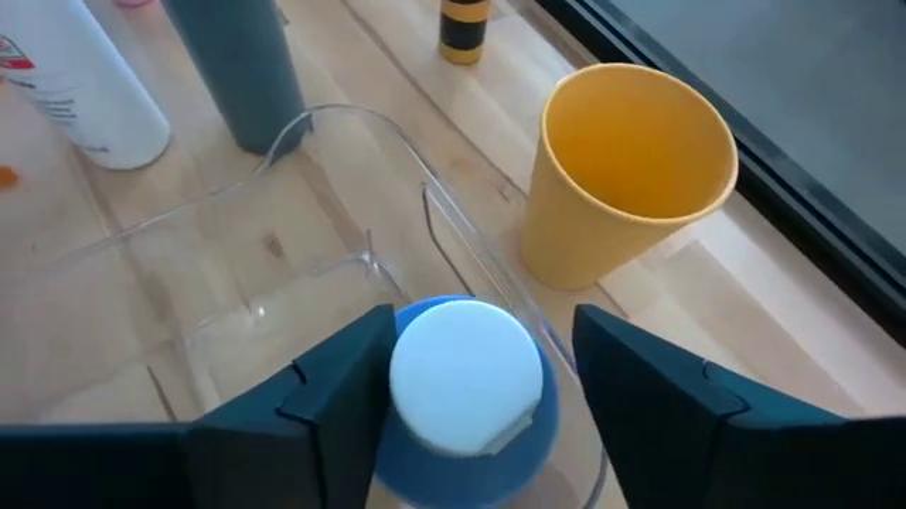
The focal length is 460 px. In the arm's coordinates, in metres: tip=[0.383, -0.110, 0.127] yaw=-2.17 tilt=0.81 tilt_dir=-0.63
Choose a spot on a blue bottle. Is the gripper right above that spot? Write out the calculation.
Blue bottle: pixel (466, 375)
Going straight down, the gripper lands at: (495, 328)
Offset right in the image ≈ -0.009 m
Offset up in the image ≈ -0.016 m
Image right, in the arm's axes = (cos(yaw), sin(yaw)) = (cos(-2.17), sin(-2.17)) = (-0.564, -0.826)
Image up, in the arm's axes = (-sin(yaw), cos(yaw)) = (0.826, -0.564)
Move = offset right × image right + offset up × image up = -0.009 × (-0.564, -0.826) + (-0.016) × (0.826, -0.564) = (-0.008, 0.016) m
New position = tip + move = (0.383, -0.110) + (-0.008, 0.016) = (0.375, -0.094) m
Distance to move = √((-0.008)² + 0.016²) = 0.018 m
Lined up (within 0.02 m)? 0.018 < 0.02, so yes
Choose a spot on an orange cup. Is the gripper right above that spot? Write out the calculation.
Orange cup: pixel (633, 171)
Going straight down, the gripper lands at: (495, 328)
Offset right in the image ≈ 0.084 m
Offset up in the image ≈ 0.106 m
Image right, in the arm's axes = (cos(yaw), sin(yaw)) = (cos(-2.17), sin(-2.17)) = (-0.564, -0.826)
Image up, in the arm's axes = (-sin(yaw), cos(yaw)) = (0.826, -0.564)
Move = offset right × image right + offset up × image up = 0.084 × (-0.564, -0.826) + 0.106 × (0.826, -0.564) = (0.040, -0.129) m
New position = tip + move = (0.383, -0.110) + (0.040, -0.129) = (0.423, -0.239) m
Distance to move = √(0.040² + (-0.129)²) = 0.135 m
Lined up (within 0.02 m)? 0.135 ≥ 0.02, so no
